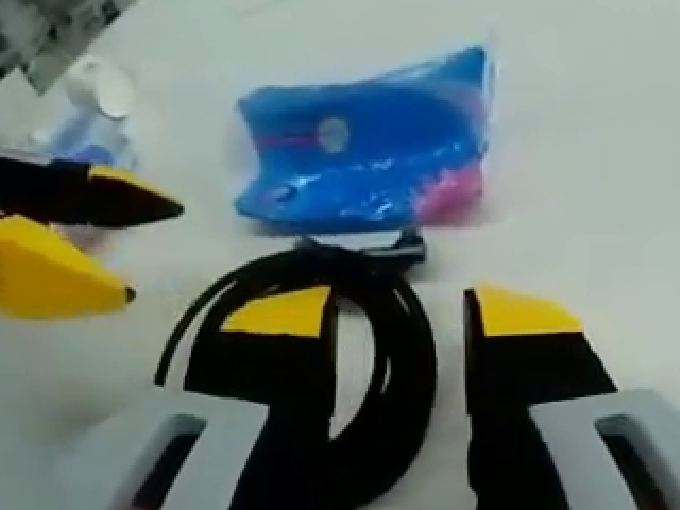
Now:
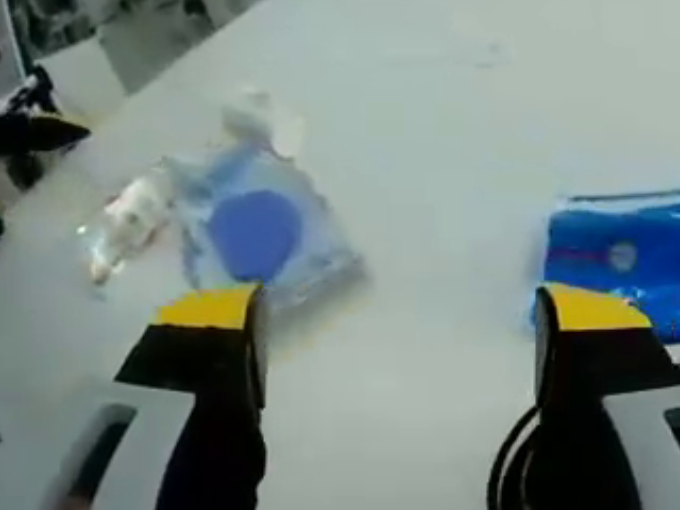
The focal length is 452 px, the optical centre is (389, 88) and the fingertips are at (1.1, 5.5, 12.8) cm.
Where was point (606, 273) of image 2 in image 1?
[320, 157]
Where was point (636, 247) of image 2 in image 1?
[348, 123]
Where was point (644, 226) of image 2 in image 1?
[350, 96]
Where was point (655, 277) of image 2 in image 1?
[372, 155]
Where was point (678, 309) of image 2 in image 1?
[391, 188]
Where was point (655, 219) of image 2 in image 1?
[362, 87]
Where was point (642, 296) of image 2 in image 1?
[354, 176]
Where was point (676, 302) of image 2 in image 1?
[390, 181]
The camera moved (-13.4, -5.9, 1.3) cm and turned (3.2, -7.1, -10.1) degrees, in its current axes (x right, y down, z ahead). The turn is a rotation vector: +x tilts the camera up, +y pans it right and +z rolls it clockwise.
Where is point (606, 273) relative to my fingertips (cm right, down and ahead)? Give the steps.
Match in image 1: (320, 157)
Lens distortion: too large to triangulate
Depth ~ 21.4 cm
Right of the camera ~ 12.0 cm
Down from the camera ~ 10.2 cm
Offset = (right, down, depth) - fingertips = (12.0, 10.2, 21.4) - (1.1, 5.5, 12.8) = (10.9, 4.7, 8.6) cm
Between the fingers? no
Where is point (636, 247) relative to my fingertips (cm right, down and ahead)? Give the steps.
Match in image 1: (348, 123)
Lens distortion: too large to triangulate
Depth ~ 21.1 cm
Right of the camera ~ 13.6 cm
Down from the camera ~ 8.8 cm
Offset = (right, down, depth) - fingertips = (13.6, 8.8, 21.1) - (1.1, 5.5, 12.8) = (12.5, 3.3, 8.3) cm
Between the fingers? no
